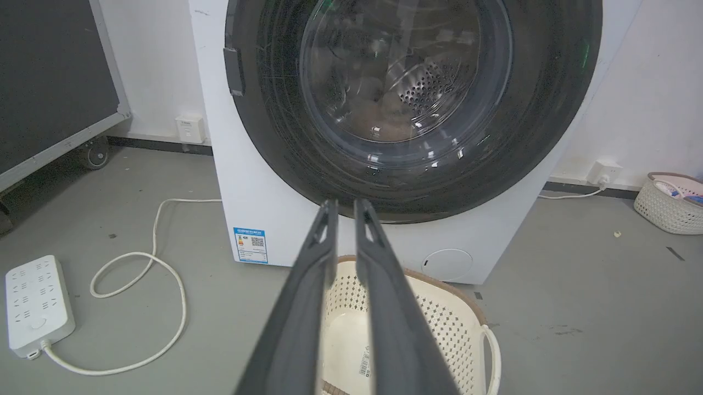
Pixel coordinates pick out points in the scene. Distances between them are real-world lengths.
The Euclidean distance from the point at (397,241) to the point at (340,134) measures 264 mm.
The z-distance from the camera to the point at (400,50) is 415 mm.
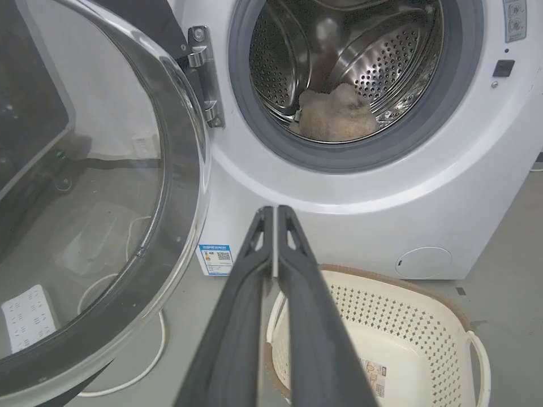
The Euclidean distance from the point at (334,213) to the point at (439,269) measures 294 mm.
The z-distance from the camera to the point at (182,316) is 644 mm.
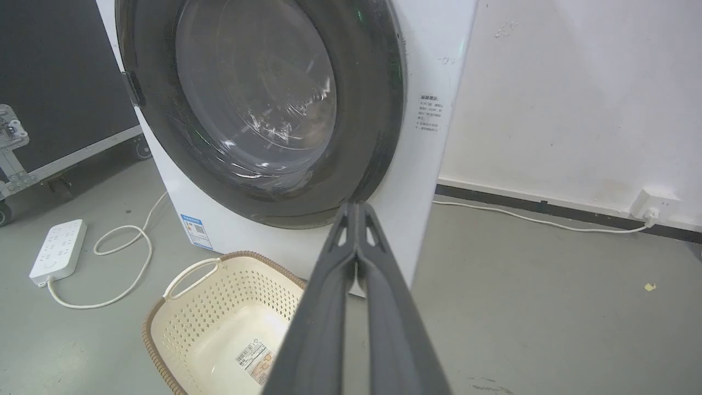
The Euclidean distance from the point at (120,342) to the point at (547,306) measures 996 mm.
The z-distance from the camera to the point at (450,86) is 329 mm.
